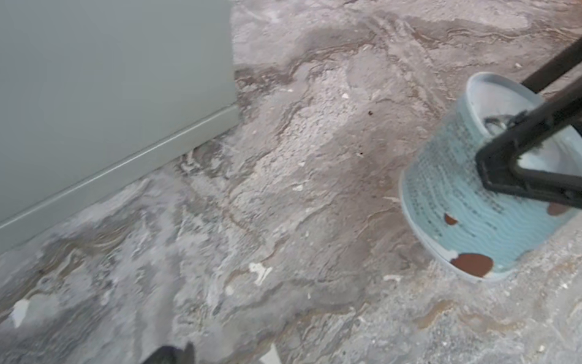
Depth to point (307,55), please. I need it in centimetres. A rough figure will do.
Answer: 37
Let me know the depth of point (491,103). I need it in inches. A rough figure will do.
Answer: 7
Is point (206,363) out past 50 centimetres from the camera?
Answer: No
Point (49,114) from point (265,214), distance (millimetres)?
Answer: 127
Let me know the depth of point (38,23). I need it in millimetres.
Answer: 192
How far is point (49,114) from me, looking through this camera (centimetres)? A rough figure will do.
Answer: 23
